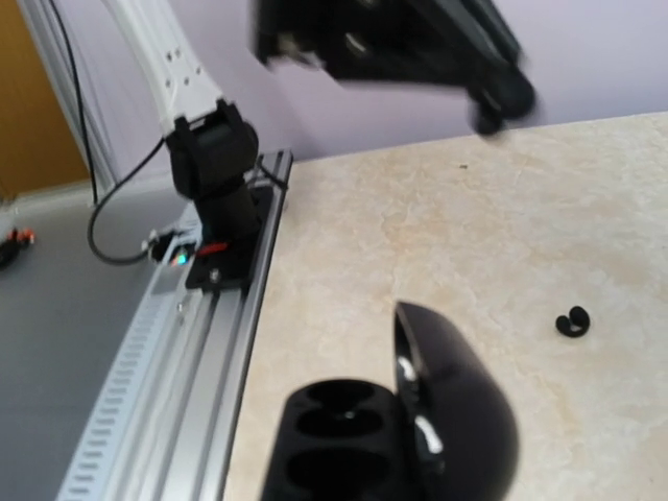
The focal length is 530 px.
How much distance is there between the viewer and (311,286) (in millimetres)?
506

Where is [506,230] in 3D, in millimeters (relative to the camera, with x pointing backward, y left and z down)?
(-516, -177, -21)

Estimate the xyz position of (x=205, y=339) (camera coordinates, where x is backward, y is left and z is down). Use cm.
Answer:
(-47.8, 11.3, 8.2)

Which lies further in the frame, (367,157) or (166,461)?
(367,157)

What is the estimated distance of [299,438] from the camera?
84 mm

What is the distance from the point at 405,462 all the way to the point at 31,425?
45.3cm

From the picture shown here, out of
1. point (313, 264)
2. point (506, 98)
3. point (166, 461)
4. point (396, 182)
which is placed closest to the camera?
point (506, 98)

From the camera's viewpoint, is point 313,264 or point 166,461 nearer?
point 166,461

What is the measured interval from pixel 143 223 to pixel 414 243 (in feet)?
1.20

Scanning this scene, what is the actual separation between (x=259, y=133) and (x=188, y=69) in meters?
0.29

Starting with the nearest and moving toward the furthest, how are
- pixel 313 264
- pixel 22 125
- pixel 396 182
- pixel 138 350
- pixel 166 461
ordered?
pixel 166 461 < pixel 138 350 < pixel 313 264 < pixel 396 182 < pixel 22 125

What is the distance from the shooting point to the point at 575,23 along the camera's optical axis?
2.151ft

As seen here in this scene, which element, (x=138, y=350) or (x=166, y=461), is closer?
(x=166, y=461)

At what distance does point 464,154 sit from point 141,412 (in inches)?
19.15

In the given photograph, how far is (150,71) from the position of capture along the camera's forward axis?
476 mm

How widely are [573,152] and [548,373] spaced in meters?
0.36

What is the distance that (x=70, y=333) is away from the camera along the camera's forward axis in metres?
0.52

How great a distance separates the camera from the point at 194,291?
531mm

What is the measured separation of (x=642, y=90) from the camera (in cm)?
70.2

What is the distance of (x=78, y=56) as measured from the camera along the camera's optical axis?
70.2 cm

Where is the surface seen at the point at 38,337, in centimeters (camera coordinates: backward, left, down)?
(-51.9, 30.8, 9.2)

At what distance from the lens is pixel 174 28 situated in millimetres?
489

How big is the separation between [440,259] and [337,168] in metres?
0.25
